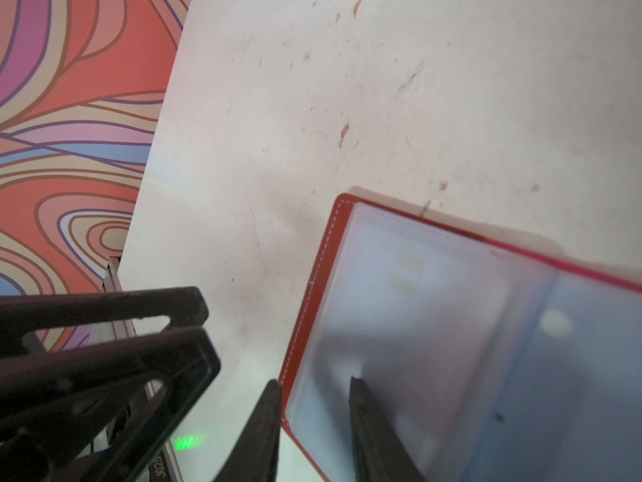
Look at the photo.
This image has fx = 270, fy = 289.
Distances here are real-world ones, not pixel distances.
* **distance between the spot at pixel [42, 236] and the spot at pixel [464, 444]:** 20 in
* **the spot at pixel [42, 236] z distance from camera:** 14 in
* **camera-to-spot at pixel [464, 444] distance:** 3 in
